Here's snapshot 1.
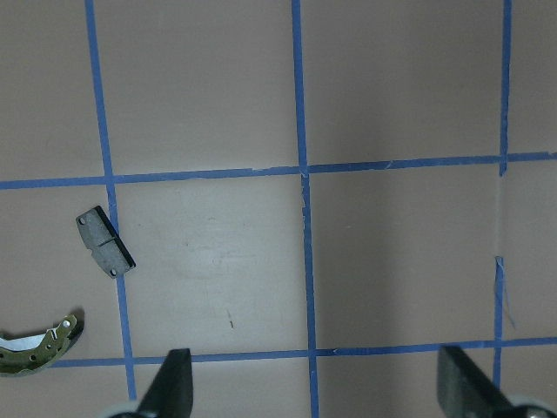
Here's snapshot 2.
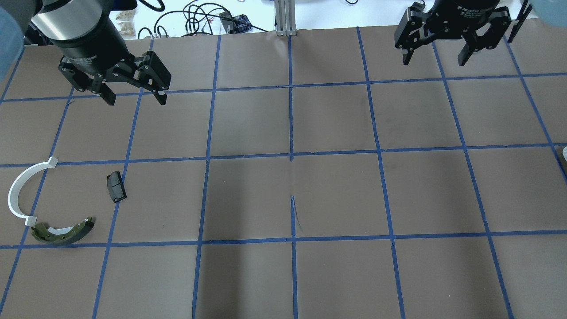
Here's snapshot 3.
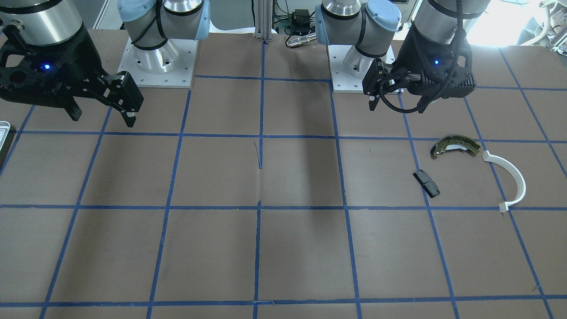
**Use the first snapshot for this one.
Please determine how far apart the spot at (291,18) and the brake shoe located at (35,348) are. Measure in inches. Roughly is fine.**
20

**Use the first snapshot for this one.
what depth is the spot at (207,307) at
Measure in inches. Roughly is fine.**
20

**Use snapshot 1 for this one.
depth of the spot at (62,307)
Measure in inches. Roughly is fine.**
20

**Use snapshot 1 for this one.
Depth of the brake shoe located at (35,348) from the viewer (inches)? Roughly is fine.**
20

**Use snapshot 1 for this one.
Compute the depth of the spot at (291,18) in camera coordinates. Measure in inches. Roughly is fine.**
18

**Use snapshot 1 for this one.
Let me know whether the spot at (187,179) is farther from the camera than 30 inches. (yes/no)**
No.

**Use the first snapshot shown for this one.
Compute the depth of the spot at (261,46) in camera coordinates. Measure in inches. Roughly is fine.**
19

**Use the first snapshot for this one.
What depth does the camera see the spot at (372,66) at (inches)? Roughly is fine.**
19

